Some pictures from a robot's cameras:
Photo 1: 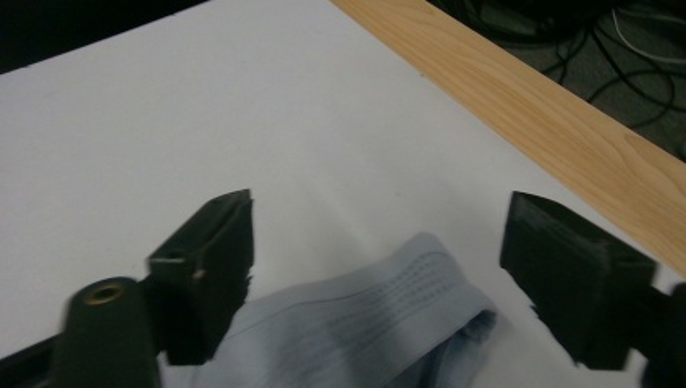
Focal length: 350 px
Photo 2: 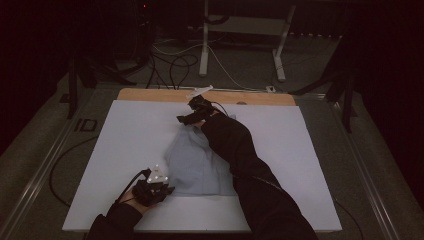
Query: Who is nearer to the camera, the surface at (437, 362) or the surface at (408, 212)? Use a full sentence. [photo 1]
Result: From the camera's viewpoint, the closer of the surface at (437, 362) and the surface at (408, 212) is the surface at (437, 362).
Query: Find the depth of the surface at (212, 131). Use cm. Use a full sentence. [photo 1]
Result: The camera sees the surface at (212, 131) at a depth of 24.0 centimetres.
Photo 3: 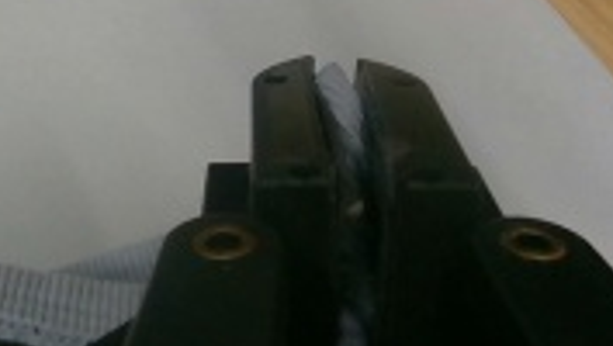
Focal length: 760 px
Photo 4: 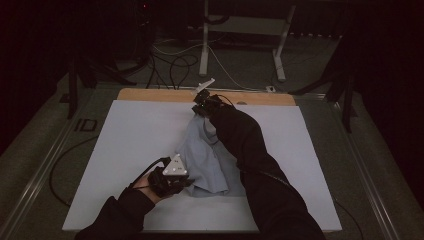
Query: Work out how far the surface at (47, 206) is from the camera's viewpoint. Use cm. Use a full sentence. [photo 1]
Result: The camera is separated from the surface at (47, 206) by 21.1 centimetres.
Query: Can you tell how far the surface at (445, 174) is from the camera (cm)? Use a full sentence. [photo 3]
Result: The camera sees the surface at (445, 174) at a depth of 8.5 centimetres.
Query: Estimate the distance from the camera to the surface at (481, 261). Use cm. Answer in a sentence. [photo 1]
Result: The camera's distance to the surface at (481, 261) comes out to 18.0 centimetres.
